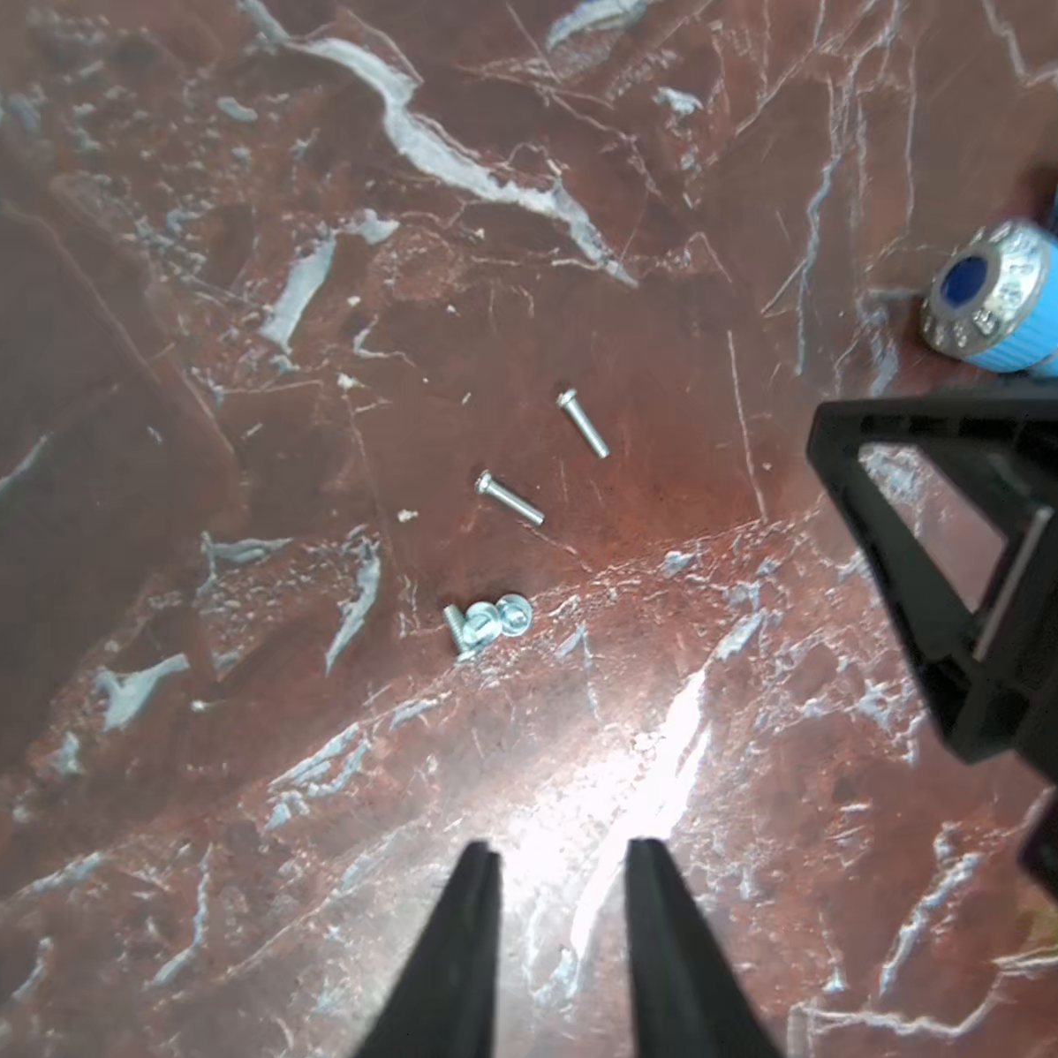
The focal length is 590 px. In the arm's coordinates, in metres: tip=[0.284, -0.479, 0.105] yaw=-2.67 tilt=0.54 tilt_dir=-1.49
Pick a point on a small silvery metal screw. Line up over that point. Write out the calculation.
Small silvery metal screw: pixel (565, 399)
Going straight down, the gripper lands at: (496, 712)
Gap right in the image ≈ 0.021 m
Gap up in the image ≈ 0.092 m
Image right, in the arm's axes = (cos(yaw), sin(yaw)) = (cos(-2.67), sin(-2.67)) = (-0.891, -0.454)
Image up, in the arm's axes = (-sin(yaw), cos(yaw)) = (0.454, -0.891)
Move = gap right × image right + gap up × image up = 0.021 × (-0.891, -0.454) + 0.092 × (0.454, -0.891) = (0.023, -0.092) m
New position = tip + move = (0.284, -0.479) + (0.023, -0.092) = (0.307, -0.571) m
Length of the move = √(0.023² + (-0.092)²) = 0.095 m
Lined up to begin with (within 0.02 m)? 0.095 ≥ 0.02, so no
